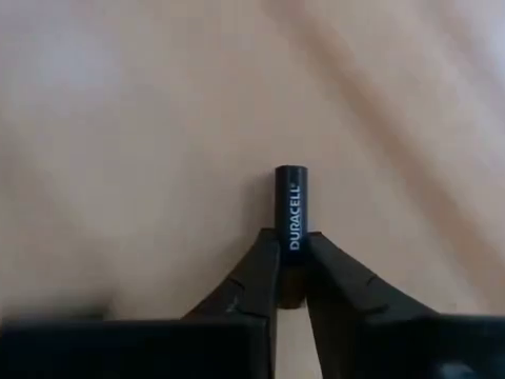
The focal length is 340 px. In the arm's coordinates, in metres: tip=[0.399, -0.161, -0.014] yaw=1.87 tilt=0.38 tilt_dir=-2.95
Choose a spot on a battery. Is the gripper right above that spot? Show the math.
Battery: pixel (293, 215)
Going straight down, the gripper lands at: (293, 249)
Error right in the picture ≈ -0.002 m
Error up in the picture ≈ 0.012 m
Picture right, in the arm's axes = (cos(yaw), sin(yaw)) = (cos(1.87), sin(1.87)) = (-0.295, 0.956)
Picture up, in the arm's axes = (-sin(yaw), cos(yaw)) = (-0.956, -0.295)
Move = error right * picture right + error up * picture up = -0.002 * (-0.295, 0.956) + 0.012 * (-0.956, -0.295) = (-0.011, -0.005) m
New position = tip + move = (0.399, -0.161) + (-0.011, -0.005) = (0.388, -0.166) m
Distance to move = sqrt((-0.011)^2 + (-0.005)^2) = 0.012 m
Lined up (within 0.02 m)? 0.012 < 0.02, so yes
